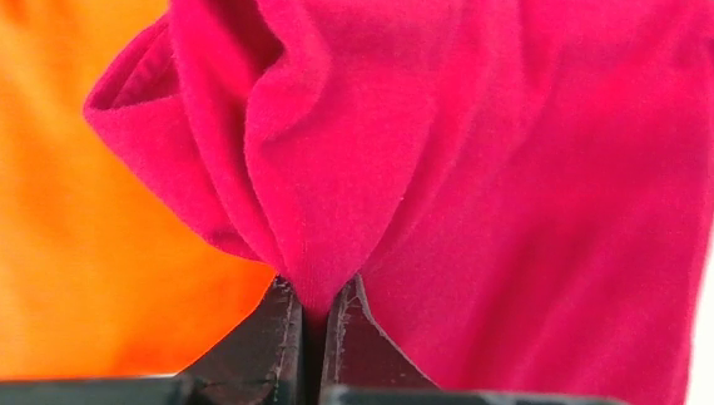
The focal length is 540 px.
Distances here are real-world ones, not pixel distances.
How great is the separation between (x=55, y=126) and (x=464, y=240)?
0.531ft

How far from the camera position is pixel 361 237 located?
119 mm

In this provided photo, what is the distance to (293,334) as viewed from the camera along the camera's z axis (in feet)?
0.311

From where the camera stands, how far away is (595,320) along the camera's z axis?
19.2 cm

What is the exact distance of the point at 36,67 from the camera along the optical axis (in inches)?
8.15

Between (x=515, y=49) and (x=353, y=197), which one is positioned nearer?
(x=353, y=197)

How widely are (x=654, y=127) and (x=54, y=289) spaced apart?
23.5 centimetres

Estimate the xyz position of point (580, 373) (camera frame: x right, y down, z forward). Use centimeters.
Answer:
(7.9, 6.1, 19.2)

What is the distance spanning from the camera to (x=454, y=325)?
0.569 ft

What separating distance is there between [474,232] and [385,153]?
0.061m

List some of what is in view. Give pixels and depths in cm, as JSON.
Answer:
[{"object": "red tee", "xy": [466, 139], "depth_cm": 16.1}, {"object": "red t-shirt", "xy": [491, 164], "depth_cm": 17.2}]

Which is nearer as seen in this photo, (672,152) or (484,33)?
(484,33)

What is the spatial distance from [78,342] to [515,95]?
7.50 inches

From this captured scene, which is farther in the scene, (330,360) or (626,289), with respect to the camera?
(626,289)

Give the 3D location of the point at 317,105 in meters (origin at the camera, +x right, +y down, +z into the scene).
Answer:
(-0.008, -0.020, 0.116)

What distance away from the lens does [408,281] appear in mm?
157

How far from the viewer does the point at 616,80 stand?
190mm

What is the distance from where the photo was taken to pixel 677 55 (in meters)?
0.195
